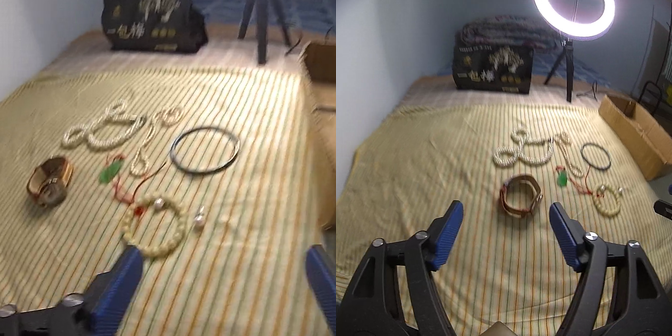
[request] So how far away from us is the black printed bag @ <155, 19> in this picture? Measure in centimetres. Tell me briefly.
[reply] About 44.2 cm.
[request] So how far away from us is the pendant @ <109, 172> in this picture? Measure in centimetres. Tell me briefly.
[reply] About 27.3 cm.
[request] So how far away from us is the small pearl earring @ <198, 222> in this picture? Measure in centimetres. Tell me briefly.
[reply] About 21.1 cm.
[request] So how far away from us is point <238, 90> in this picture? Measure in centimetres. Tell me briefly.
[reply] About 32.9 cm.
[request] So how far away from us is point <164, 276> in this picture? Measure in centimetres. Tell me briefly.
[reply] About 18.6 cm.
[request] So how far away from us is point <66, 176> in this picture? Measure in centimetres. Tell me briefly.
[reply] About 27.0 cm.
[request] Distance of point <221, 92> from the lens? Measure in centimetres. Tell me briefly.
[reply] That's 33.3 cm.
